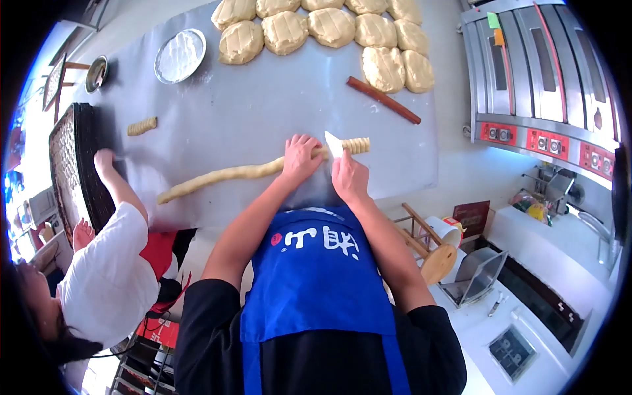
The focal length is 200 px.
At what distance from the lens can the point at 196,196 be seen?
1.863 ft

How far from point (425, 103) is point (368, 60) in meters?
0.25

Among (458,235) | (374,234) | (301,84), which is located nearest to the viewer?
(374,234)

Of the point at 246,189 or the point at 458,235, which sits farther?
the point at 458,235

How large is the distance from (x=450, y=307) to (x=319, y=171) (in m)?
1.19

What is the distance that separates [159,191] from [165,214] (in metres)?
0.09

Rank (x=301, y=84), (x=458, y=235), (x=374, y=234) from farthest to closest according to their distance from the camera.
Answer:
(x=458, y=235) > (x=301, y=84) > (x=374, y=234)

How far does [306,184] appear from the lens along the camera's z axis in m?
0.71

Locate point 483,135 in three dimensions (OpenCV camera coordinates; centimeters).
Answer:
(134.0, -47.7, 118.9)

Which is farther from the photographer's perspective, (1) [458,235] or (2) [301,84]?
(1) [458,235]

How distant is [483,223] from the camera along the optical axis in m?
1.83

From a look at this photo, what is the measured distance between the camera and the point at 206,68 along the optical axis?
478mm

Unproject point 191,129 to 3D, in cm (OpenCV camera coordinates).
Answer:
(-40.0, -20.5, 53.0)

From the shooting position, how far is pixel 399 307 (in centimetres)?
36.8

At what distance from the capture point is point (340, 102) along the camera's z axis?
561 mm

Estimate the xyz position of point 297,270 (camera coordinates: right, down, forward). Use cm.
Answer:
(-3.4, 12.6, 31.9)

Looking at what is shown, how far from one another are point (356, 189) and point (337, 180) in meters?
0.05

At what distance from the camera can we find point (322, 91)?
0.55 metres

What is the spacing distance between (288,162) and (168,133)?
0.44 metres

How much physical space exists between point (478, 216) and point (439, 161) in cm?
83.0

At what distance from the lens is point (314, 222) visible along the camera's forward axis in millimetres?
479

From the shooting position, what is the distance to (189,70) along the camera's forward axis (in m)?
0.44

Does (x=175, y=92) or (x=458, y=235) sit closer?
(x=175, y=92)
